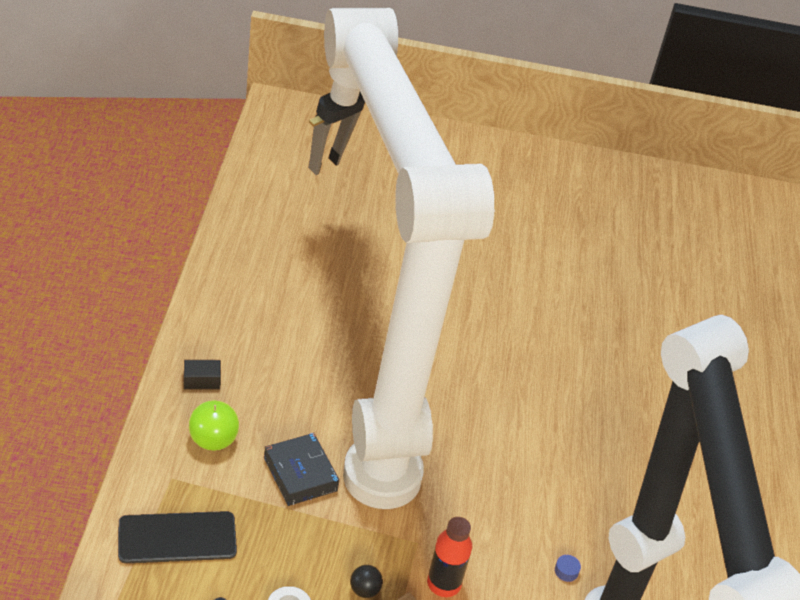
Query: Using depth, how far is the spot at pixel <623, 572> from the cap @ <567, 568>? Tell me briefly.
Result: The distance of the spot at pixel <623, 572> from the cap @ <567, 568> is about 0.5 ft.
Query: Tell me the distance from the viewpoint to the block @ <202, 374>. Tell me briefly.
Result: The camera sees the block @ <202, 374> at a depth of 6.4 ft.
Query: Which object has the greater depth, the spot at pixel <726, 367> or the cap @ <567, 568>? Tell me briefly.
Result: For the spot at pixel <726, 367> versus the cap @ <567, 568>, the deeper object is the cap @ <567, 568>.
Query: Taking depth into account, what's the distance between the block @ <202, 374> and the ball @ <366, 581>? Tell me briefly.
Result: The direct distance between the block @ <202, 374> and the ball @ <366, 581> works out to 1.4 ft.
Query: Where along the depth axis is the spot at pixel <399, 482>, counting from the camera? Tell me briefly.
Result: From the lens, the spot at pixel <399, 482> is about 6.1 ft away.
